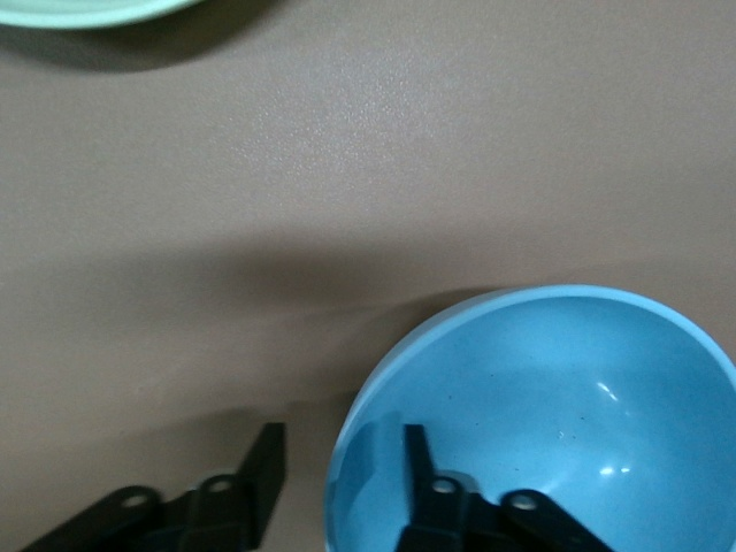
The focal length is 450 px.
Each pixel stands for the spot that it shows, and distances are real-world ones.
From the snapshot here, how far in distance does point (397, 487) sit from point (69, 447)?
12.7cm

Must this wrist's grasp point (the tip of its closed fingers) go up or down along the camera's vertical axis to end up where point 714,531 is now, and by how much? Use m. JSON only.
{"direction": "down", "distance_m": 0.020}

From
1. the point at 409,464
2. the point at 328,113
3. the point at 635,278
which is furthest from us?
the point at 635,278

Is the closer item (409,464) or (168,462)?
(409,464)

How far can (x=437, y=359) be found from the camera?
0.16 m

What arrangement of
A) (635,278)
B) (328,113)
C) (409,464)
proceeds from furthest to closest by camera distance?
(635,278) > (328,113) > (409,464)

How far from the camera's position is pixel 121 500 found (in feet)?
0.35

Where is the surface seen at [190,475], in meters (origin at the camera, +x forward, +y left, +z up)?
(0.177, 0.072, -0.078)

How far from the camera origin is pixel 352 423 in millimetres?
125

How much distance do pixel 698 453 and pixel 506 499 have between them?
0.09 meters

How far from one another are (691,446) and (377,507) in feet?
0.36

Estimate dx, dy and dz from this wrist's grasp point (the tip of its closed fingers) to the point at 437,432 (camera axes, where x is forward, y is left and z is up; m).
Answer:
(0.003, -0.035, 0.005)

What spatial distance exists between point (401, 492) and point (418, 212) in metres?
0.10

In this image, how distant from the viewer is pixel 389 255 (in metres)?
0.17

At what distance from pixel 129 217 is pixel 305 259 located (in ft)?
0.21

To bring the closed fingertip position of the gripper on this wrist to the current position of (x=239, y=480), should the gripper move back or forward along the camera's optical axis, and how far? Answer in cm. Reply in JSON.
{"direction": "back", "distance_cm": 4.3}

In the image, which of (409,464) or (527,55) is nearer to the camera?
(409,464)

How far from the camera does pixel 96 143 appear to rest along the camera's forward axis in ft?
0.49

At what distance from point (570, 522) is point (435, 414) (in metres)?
0.07

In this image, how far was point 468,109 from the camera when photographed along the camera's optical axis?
0.16 meters

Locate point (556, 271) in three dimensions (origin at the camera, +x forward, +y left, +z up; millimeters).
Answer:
(173, -72, 4)

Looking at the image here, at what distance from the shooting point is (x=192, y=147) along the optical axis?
0.15m

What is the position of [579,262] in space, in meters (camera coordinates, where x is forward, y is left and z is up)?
(0.173, -0.081, 0.007)

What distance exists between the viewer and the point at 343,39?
15.2 cm

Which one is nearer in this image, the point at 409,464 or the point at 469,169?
the point at 409,464

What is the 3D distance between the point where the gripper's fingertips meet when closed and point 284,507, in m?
0.04

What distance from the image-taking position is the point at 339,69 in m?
0.15
